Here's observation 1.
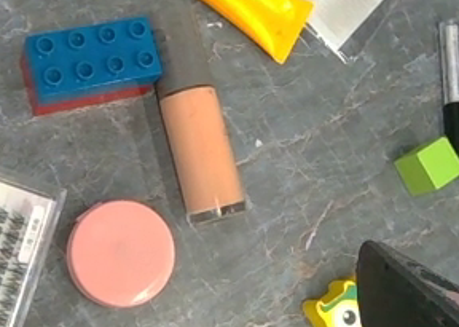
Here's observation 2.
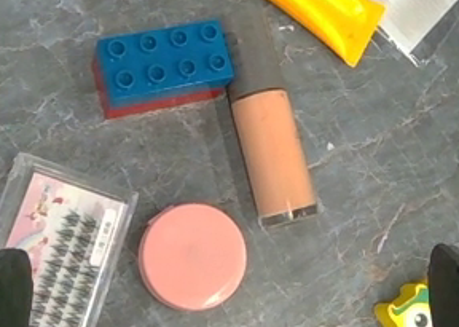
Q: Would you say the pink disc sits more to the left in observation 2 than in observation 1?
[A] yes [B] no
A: [B] no
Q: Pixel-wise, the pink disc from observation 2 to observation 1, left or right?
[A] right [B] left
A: [B] left
